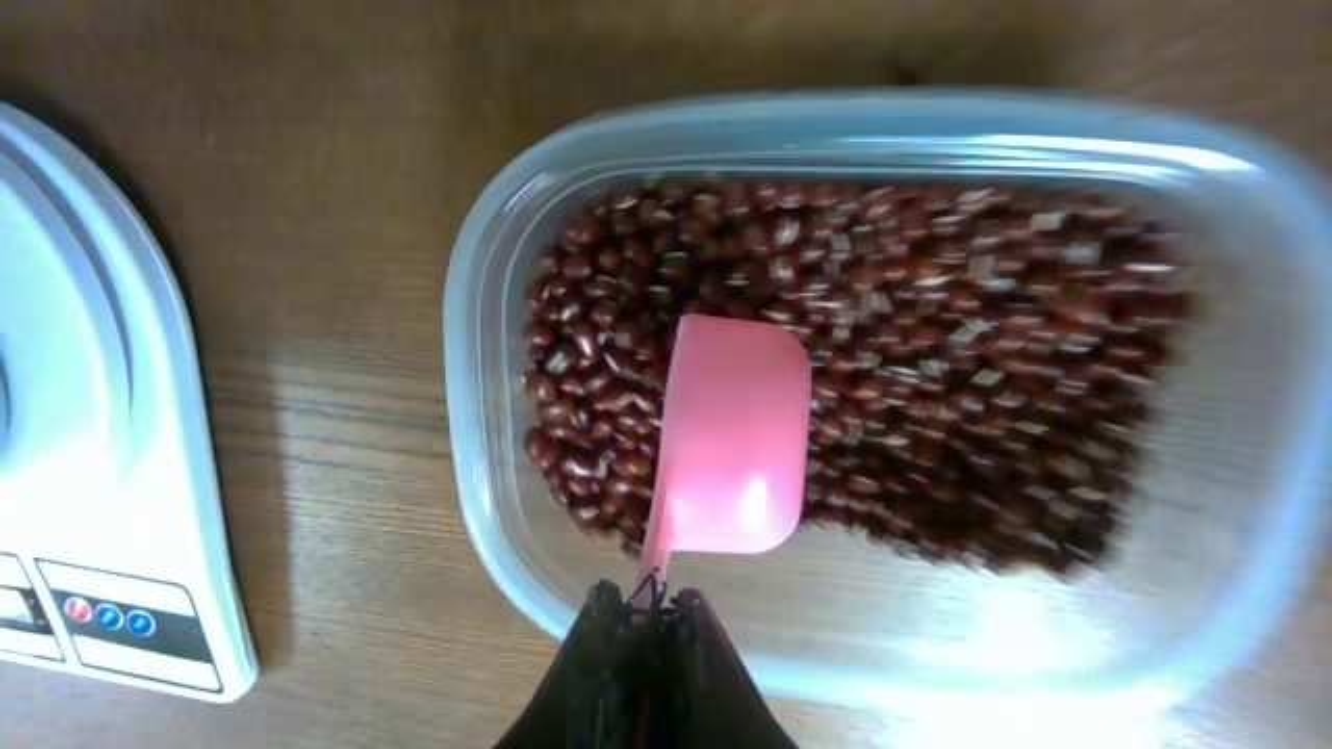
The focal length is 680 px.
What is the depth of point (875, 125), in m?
0.11
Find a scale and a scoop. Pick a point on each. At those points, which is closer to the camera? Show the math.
Scale: pixel (121, 612), depth ≈ 25.5 cm
Scoop: pixel (729, 492), depth ≈ 11.4 cm
Comparison: 11.4 < 25.5
Closer: scoop
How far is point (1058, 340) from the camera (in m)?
0.14
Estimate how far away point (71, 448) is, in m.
0.21
